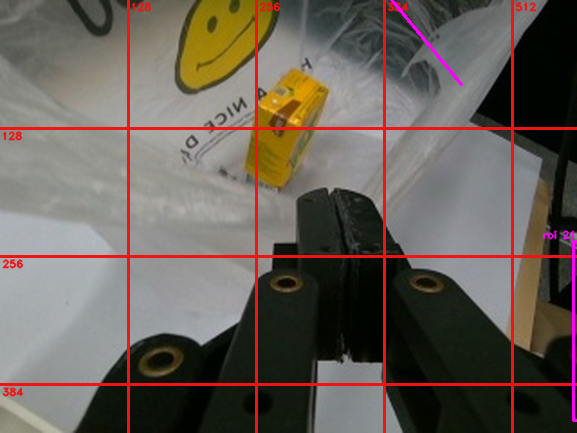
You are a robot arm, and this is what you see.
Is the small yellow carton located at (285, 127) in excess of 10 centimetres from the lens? Yep.
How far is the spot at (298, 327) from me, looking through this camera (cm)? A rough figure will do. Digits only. 6
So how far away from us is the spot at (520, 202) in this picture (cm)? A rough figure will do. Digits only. 46
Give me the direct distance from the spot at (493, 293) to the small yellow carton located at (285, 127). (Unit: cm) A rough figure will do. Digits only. 27
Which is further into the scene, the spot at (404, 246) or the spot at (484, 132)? spot at (484, 132)
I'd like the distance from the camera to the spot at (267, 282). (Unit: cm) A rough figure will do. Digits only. 8
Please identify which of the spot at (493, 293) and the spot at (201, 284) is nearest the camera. spot at (201, 284)
